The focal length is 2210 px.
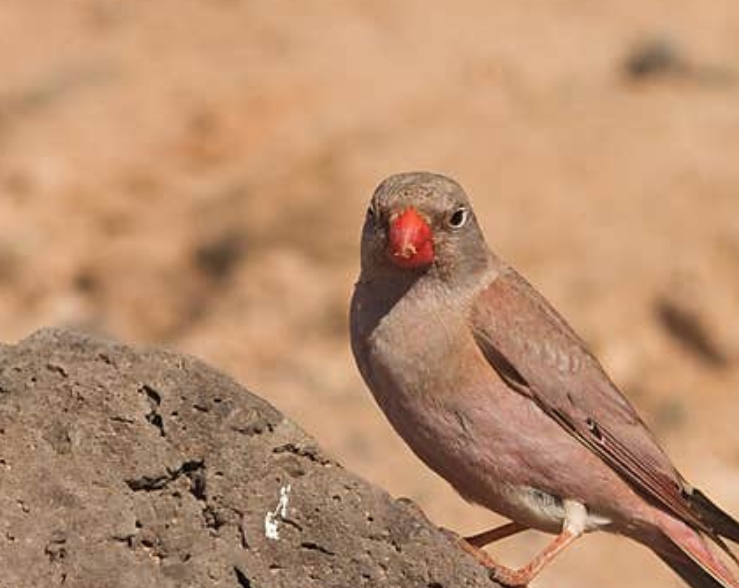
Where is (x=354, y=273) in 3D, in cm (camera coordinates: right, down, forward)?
(-8, -11, 1246)

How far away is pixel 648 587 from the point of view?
30.9ft

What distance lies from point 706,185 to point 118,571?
30.7ft

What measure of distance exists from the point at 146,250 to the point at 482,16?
14.4 ft

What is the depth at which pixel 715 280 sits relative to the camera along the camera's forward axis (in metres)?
12.6

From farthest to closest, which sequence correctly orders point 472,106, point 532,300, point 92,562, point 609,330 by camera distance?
point 472,106 → point 609,330 → point 532,300 → point 92,562

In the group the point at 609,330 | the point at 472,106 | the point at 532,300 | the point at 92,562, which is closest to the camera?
the point at 92,562

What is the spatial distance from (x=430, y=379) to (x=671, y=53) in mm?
10293

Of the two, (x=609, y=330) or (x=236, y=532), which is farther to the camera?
(x=609, y=330)

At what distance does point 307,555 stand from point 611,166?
30.4ft

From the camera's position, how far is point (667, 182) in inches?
531

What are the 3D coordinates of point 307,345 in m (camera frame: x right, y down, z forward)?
(-0.33, 0.28, 11.73)

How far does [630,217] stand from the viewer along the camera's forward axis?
13087mm

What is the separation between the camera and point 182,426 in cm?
470

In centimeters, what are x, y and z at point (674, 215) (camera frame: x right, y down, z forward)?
(179, -46, 1311)

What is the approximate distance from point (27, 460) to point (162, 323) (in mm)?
7693

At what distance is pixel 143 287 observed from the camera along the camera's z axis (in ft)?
41.6

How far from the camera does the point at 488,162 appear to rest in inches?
540

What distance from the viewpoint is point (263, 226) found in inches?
507

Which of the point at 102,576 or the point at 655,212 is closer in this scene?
the point at 102,576

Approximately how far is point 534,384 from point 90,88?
10064 millimetres

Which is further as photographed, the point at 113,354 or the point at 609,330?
the point at 609,330

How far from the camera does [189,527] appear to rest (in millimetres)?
4635
